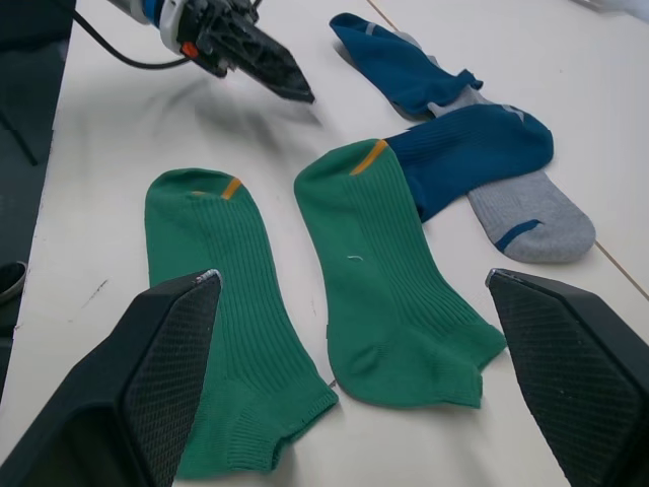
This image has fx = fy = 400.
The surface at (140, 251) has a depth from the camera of 10 inches.
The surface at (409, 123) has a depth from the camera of 15 inches.
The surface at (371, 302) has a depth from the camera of 10 inches.
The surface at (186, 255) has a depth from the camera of 10 inches.
